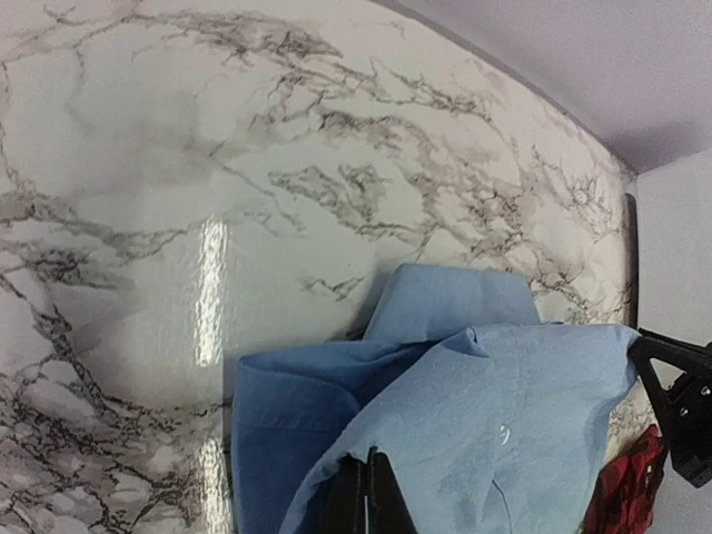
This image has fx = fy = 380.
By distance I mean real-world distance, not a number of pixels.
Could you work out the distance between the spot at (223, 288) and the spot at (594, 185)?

426 mm

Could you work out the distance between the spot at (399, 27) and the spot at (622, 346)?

282 mm

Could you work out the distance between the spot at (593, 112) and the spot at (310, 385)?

466 mm

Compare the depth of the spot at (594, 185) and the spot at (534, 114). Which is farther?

The spot at (594, 185)

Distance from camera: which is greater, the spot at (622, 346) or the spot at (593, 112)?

The spot at (593, 112)

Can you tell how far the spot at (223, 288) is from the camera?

165 mm

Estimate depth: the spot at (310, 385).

174 mm

